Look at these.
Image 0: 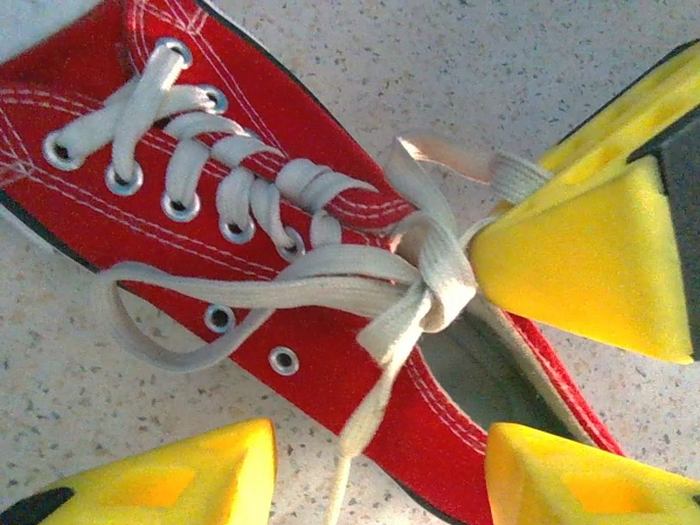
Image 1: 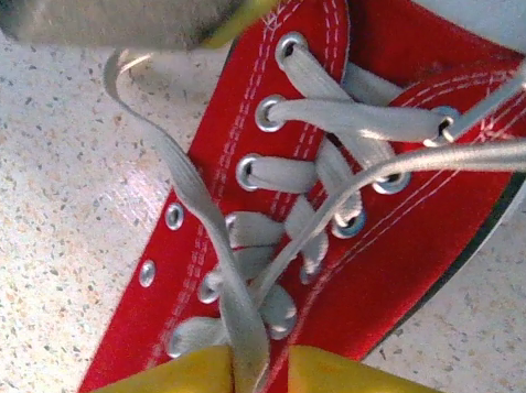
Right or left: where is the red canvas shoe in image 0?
left

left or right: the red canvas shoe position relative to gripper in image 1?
right

